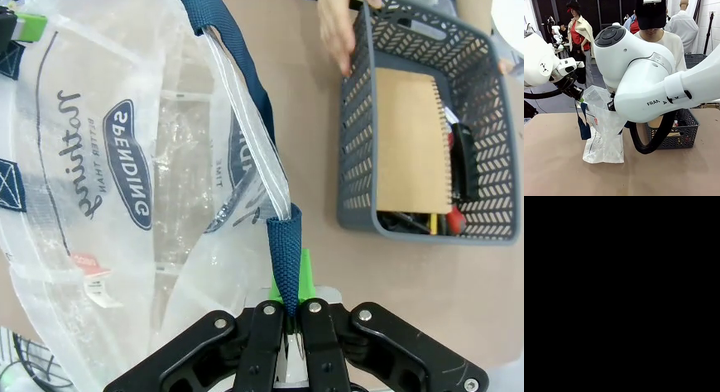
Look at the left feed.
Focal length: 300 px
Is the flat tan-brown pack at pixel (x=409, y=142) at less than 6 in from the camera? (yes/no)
No.
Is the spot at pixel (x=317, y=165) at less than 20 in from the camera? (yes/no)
Yes.
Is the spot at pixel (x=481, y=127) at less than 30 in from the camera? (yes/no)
Yes.
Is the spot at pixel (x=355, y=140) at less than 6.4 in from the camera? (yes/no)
No.
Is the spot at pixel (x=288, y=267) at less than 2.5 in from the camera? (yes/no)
No.
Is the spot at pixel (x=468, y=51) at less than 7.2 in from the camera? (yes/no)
No.
